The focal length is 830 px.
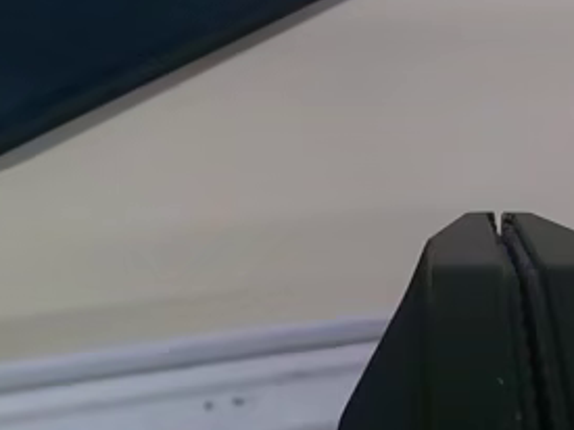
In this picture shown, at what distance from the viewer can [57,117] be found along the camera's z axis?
0.198 meters

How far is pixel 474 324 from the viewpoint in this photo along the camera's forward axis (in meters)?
0.069

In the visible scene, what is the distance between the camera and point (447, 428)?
61 mm

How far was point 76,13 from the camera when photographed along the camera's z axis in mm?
216

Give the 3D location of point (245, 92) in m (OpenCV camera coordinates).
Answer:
(-0.010, -0.031, 0.211)

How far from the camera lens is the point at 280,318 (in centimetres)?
16.9

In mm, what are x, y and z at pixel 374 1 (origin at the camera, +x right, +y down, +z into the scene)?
(26, -62, 237)

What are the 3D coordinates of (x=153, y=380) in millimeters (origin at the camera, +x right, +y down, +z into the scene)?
(-24, 31, 161)

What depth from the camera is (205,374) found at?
0.529ft

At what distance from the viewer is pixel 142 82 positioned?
21.0 centimetres

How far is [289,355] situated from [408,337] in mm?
94

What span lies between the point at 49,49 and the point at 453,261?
15.6 cm

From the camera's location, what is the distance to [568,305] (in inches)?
2.72

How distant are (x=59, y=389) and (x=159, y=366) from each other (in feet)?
0.058

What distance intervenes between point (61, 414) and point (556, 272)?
109mm

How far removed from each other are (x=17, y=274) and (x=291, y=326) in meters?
0.055

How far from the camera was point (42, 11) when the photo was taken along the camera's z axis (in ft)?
0.705
